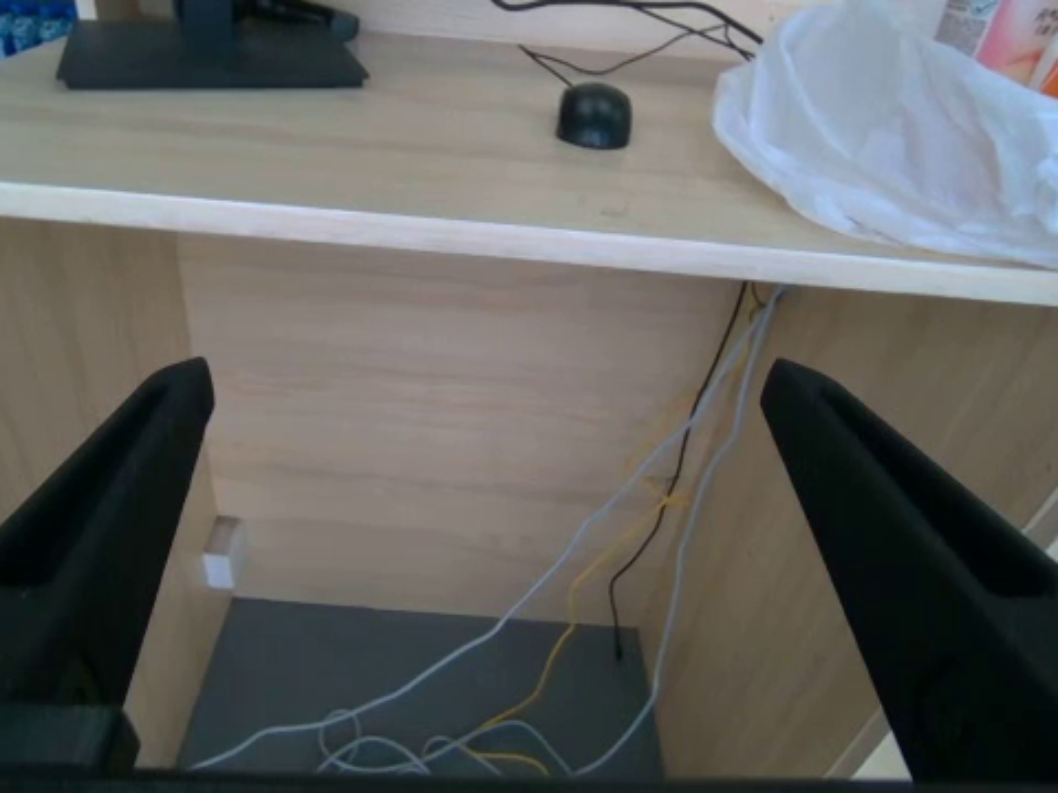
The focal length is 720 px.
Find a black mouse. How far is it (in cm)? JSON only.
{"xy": [591, 115], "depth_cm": 49.9}
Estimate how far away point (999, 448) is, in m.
0.54
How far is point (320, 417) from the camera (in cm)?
108.2
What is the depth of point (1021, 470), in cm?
52.1
